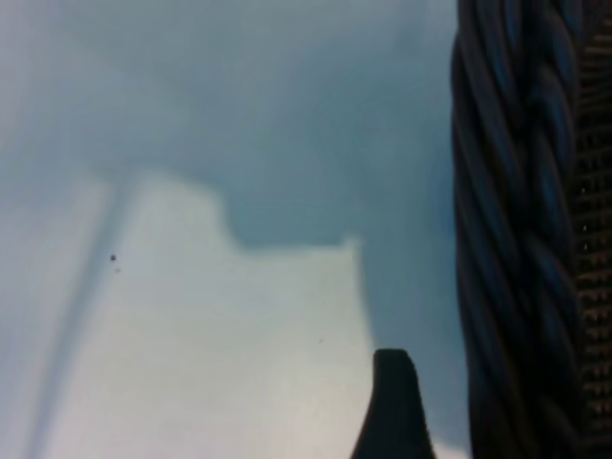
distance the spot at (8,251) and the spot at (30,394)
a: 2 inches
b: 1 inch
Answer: a
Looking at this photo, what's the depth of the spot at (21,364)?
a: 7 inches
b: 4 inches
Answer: a
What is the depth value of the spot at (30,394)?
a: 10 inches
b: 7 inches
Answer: b
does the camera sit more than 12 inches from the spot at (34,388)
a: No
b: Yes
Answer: a
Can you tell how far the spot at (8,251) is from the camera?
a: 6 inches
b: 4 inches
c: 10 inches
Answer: a
